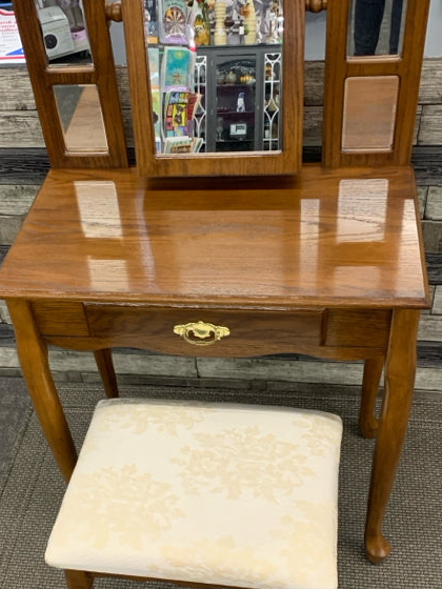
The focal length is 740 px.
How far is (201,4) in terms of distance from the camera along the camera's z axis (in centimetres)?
127

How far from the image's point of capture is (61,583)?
1627 mm

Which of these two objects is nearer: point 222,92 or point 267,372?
point 222,92

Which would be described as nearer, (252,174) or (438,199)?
(252,174)

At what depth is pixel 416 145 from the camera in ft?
5.02

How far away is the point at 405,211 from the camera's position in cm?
129

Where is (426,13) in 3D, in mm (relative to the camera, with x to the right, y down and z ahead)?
(326, -446, 1245)

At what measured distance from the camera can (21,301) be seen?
1.22 meters

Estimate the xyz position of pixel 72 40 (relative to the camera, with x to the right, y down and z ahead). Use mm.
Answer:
(-263, -446, 1328)

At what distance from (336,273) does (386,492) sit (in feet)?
1.81

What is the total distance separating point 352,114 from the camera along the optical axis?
1.38m

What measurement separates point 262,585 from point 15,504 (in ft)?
2.83

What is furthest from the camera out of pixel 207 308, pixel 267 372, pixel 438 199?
pixel 267 372

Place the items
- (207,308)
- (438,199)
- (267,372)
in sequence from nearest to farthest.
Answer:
(207,308) → (438,199) → (267,372)

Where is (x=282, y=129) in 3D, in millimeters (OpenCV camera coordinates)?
(105, -283, 1319)

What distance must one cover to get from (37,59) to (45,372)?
0.56 m

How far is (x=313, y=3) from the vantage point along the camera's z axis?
123cm

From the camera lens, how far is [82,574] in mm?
1255

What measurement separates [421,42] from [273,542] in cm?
84

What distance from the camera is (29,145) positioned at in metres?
1.65

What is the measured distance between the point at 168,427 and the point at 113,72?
2.13 feet

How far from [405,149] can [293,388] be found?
2.70 feet

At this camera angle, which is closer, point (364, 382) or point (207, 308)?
point (207, 308)
